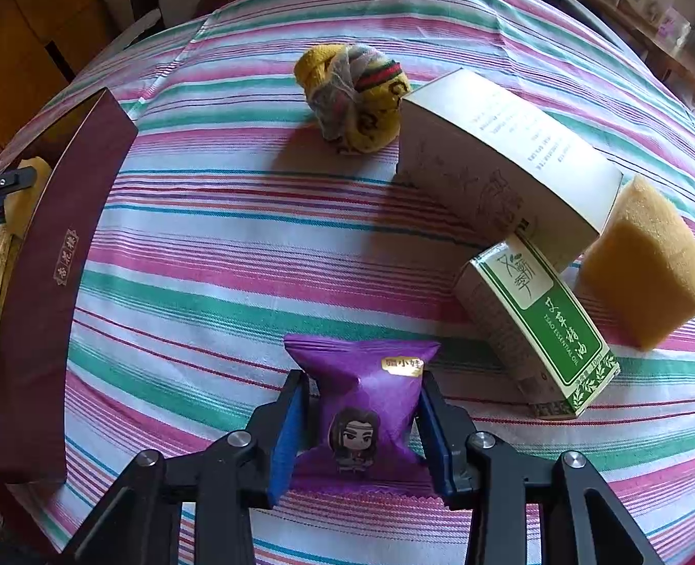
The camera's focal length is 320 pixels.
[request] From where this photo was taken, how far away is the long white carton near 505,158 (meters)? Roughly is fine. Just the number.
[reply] 0.10
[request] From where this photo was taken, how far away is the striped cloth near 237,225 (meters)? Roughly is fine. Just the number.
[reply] 0.16
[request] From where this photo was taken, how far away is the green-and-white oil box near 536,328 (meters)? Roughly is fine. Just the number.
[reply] 0.09
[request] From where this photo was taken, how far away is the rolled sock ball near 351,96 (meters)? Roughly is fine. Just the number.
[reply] 0.13
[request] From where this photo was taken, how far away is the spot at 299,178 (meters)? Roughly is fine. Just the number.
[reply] 0.16
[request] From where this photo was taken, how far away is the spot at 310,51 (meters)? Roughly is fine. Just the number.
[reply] 0.13
